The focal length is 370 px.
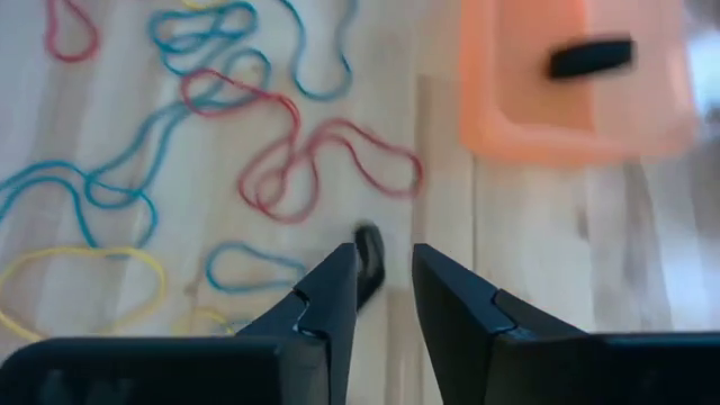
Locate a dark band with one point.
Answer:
(369, 261)

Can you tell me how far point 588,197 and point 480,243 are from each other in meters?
0.093

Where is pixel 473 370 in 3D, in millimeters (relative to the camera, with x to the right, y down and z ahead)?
(21, 32, 68)

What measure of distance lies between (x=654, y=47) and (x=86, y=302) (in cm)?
40.0

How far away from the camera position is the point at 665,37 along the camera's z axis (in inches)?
9.42

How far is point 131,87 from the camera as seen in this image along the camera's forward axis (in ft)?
0.809

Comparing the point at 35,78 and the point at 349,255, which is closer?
the point at 349,255

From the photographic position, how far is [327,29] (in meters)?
0.272

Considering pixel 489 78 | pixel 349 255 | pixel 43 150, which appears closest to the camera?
pixel 349 255

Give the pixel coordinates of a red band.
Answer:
(316, 176)

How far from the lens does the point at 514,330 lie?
0.199 ft

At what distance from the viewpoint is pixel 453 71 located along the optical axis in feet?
0.909

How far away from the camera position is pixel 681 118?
0.232m

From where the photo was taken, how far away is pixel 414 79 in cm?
27.2

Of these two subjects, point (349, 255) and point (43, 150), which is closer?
point (349, 255)

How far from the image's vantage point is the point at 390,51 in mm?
275

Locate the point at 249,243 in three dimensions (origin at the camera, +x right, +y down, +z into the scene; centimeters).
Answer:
(-7.0, 2.8, 23.5)

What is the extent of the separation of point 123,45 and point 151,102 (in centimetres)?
4.8

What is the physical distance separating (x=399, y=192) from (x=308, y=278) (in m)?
0.179
